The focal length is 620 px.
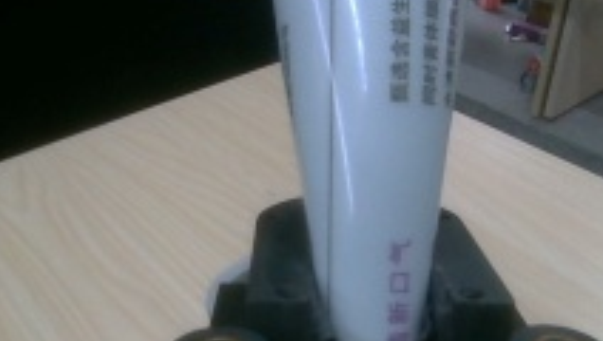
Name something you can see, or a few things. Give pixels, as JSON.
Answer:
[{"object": "tube", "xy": [371, 152]}]

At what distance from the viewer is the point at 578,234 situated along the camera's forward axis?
42.1cm

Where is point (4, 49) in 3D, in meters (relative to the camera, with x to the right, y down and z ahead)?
(-0.251, -0.101, 0.522)

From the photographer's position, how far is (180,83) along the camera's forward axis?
2.122 feet

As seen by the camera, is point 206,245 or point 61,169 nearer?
point 206,245

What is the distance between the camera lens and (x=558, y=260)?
0.40 m

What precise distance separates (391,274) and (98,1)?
545 mm

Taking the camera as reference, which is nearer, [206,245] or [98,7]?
[206,245]

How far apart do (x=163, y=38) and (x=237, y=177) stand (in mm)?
205

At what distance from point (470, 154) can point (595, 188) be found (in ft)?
0.32

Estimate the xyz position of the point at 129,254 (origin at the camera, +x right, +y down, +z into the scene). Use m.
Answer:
(-0.117, 0.057, 0.415)

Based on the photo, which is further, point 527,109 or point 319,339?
point 527,109

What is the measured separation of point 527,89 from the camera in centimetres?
203.5

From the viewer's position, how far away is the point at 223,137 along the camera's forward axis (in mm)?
540

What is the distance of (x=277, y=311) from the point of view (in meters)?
0.07

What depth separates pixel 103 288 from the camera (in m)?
0.39

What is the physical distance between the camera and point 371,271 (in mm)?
79

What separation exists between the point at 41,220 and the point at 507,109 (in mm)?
1719
